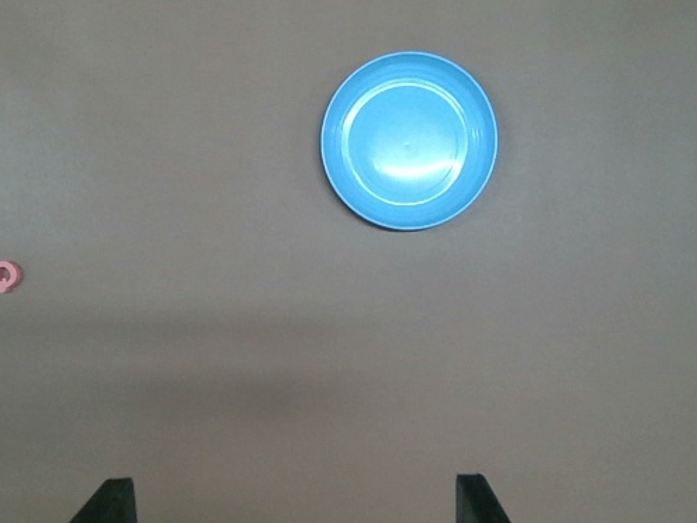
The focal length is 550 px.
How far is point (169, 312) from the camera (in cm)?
65.7
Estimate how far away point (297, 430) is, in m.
0.662
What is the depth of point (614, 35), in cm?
61.1
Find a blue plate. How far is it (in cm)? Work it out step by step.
Location: (409, 138)
Edges: (408, 52), (408, 229)
Apparent size = 229 - 52 = 177 px
Physical size: about 19.6 cm
Depth = focal length * physical size / apparent size = 550 * 19.6 / 177 = 60.9 cm
